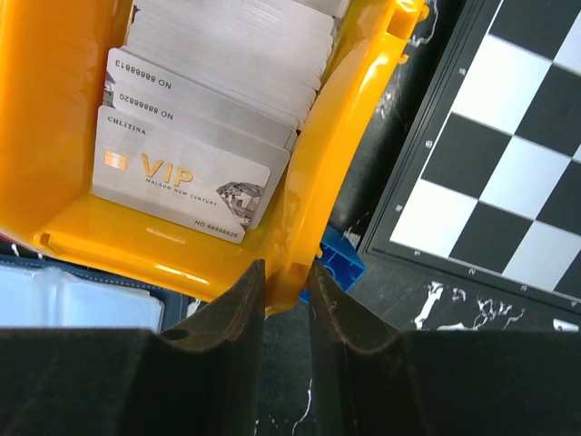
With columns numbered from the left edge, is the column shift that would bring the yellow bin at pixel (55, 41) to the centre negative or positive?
Positive.

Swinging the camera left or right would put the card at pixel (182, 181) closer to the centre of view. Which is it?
Left.

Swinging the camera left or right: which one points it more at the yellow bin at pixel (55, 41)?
Left.

